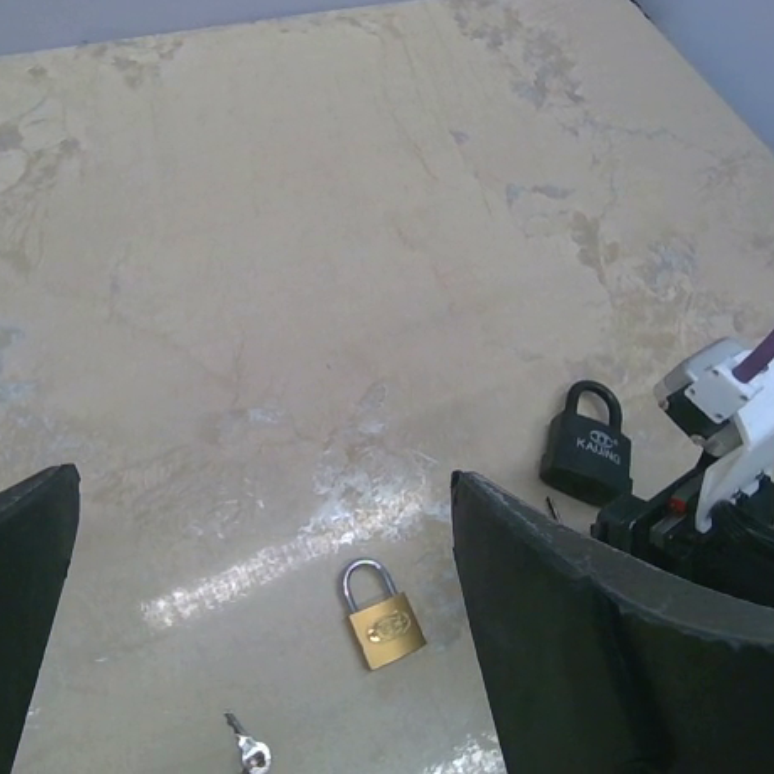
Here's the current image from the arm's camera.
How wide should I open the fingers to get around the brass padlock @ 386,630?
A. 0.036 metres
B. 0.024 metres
A
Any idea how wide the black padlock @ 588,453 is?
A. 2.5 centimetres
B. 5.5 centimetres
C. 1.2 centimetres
B
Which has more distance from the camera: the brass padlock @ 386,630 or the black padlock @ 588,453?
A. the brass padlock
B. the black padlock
B
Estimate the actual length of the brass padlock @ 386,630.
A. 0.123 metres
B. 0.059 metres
B
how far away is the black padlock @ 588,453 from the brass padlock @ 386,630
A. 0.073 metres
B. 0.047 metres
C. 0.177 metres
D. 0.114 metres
C
